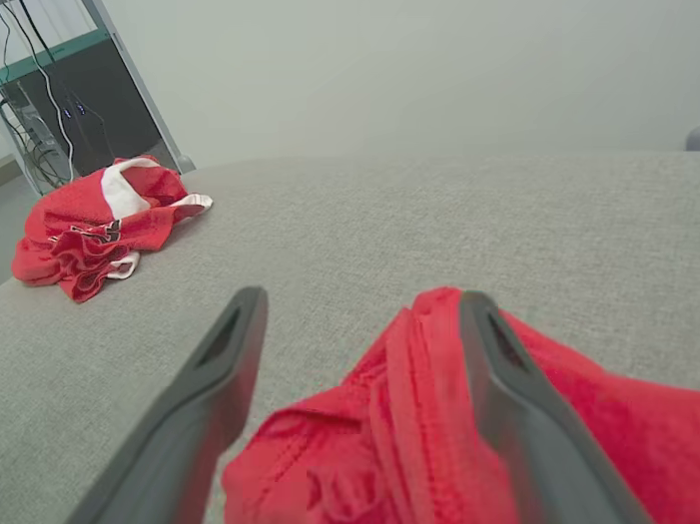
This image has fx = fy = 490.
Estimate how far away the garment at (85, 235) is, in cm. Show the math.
True span: about 14.8 cm
Endpoints: (30, 284), (164, 168)
Span in the image = sqrt((164 - 30)^2 + (284 - 168)^2) = 177 px
Distance = focal length * true span / span in the image = 490 * 14.8 / 177 = 41.0 cm
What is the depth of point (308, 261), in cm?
30.2
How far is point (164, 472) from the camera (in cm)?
6.6
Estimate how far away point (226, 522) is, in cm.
15.1
